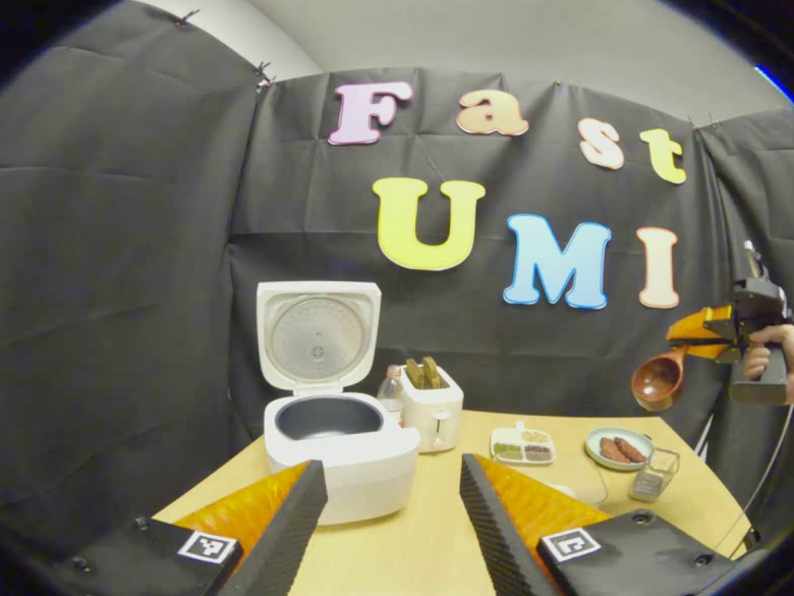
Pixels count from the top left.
[request] Can the hand, opened 10 cm, get around the lid at (320, 316)? True or false?
[reply] false
[request] From where this photo was taken, how far away is the small bottle at (392, 389)?
[reply] roughly 72.4 cm
[request] Estimate the camera's range to the lid at (320, 316).
[reply] roughly 65.2 cm
